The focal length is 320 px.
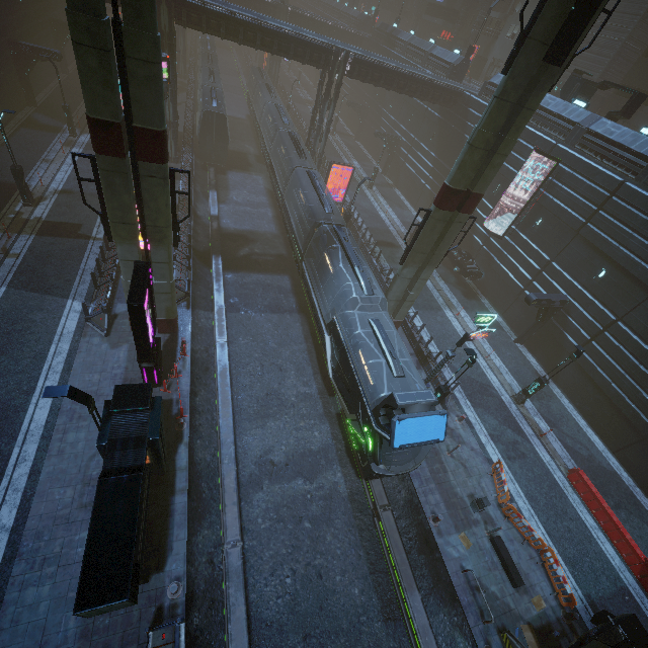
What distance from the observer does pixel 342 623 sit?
12.2m

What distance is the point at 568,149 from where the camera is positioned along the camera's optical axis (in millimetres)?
22828

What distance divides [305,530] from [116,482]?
8.23 m

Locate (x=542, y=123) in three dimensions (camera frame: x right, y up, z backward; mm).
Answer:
(16952, 15614, -25172)

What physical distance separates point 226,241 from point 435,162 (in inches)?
977

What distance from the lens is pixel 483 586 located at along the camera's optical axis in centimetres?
1336

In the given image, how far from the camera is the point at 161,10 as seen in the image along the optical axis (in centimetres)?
2314

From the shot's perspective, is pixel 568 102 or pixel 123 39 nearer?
pixel 123 39

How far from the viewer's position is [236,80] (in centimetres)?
6178

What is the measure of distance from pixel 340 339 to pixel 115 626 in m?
12.9

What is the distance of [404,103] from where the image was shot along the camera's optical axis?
4122 centimetres

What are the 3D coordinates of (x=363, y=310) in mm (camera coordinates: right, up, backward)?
(2241, 766, -18156)

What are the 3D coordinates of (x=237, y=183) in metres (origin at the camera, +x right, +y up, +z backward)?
(-8.99, 14.57, -33.66)

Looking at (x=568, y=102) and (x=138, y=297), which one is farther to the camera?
(x=568, y=102)

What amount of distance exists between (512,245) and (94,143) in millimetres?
28220

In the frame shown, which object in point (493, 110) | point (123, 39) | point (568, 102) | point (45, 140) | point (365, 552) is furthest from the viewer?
point (45, 140)

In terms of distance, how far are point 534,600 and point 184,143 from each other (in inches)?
1656

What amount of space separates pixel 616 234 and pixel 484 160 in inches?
483

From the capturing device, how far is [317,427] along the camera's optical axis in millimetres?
17375

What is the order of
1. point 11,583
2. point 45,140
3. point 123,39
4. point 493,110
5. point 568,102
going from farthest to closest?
1. point 45,140
2. point 568,102
3. point 493,110
4. point 11,583
5. point 123,39

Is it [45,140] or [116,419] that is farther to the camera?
[45,140]

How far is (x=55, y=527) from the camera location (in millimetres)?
11031

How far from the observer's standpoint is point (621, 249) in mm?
19922
